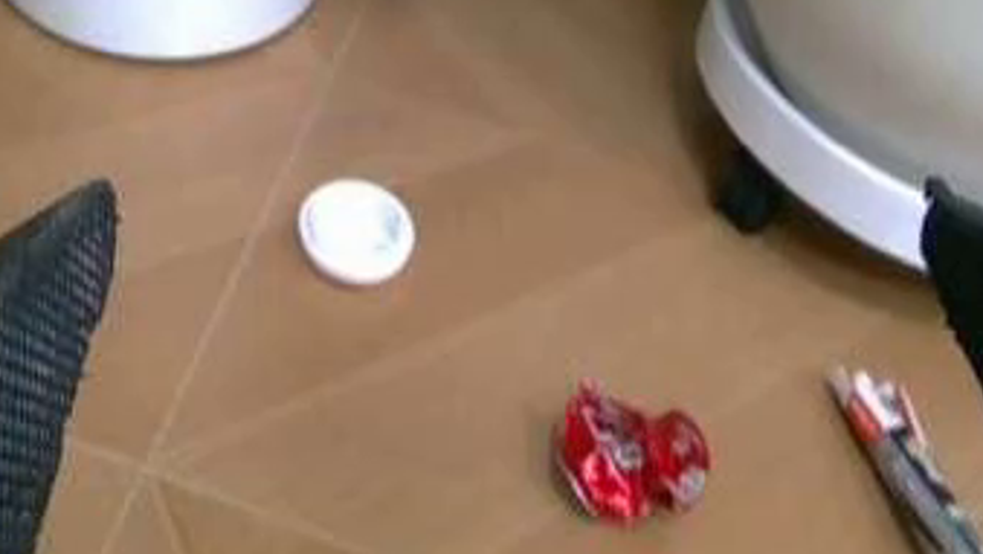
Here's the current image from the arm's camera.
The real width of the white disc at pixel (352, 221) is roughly 9 cm.
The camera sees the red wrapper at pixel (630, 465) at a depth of 61 cm.
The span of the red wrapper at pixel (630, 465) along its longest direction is 10 cm.
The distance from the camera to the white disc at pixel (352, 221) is 76 cm.
